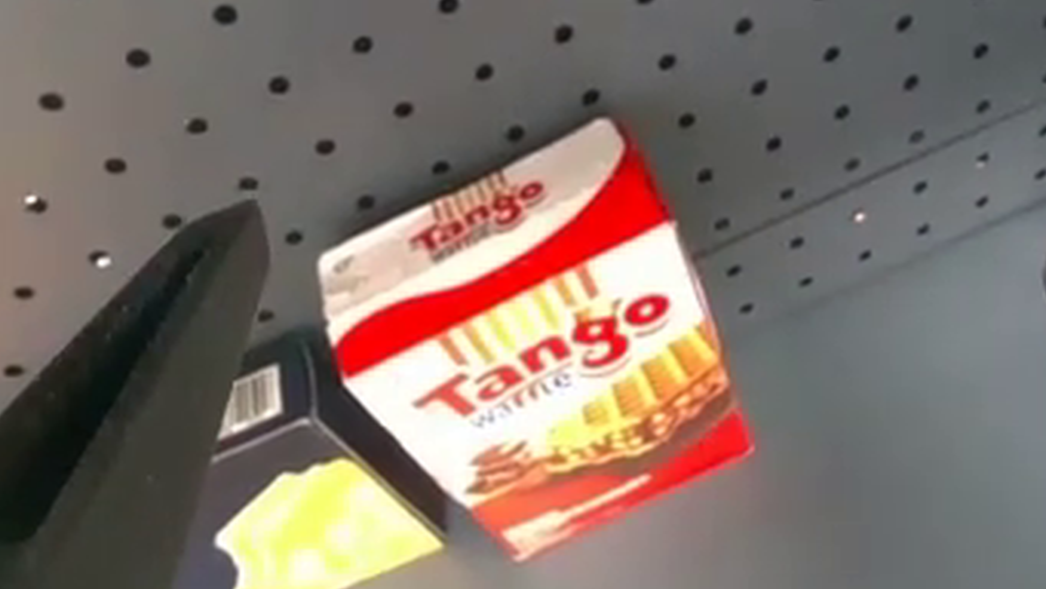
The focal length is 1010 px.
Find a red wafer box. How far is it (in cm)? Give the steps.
Pixel: (526, 342)
Opposite edges: (386, 425), (693, 276)
Span in the image = sqrt((693 - 386)^2 + (425 - 276)^2) = 341 px
Actual span ≈ 9.8 cm
Distance from the camera = focal length * actual span / span in the image = 1010 * 9.8 / 341 = 29.0 cm
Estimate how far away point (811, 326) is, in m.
0.39
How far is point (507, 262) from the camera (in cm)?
27.2
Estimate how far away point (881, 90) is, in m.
0.33
